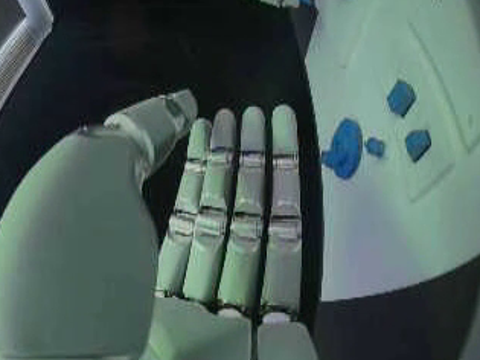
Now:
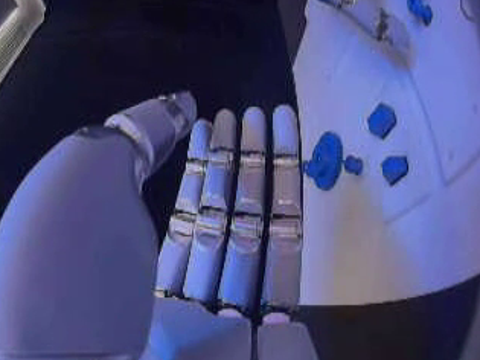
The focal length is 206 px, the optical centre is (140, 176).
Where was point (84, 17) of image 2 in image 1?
[92, 24]
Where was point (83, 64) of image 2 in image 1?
[92, 70]
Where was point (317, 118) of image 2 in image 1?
[334, 106]
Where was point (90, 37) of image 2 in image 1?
[99, 43]
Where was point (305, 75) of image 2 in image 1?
[318, 65]
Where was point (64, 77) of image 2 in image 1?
[74, 83]
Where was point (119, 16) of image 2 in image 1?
[127, 21]
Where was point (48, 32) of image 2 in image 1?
[56, 41]
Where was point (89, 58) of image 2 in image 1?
[98, 64]
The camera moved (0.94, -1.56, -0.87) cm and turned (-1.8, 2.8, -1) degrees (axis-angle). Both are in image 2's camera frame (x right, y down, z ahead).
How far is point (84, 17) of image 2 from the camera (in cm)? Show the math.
Match in image 1: (92, 24)
Lens distortion: too large to triangulate
Depth by eye: about 127.3 cm
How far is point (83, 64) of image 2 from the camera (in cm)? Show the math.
Match in image 1: (92, 70)
Lens distortion: too large to triangulate
Depth by eye: about 110.5 cm
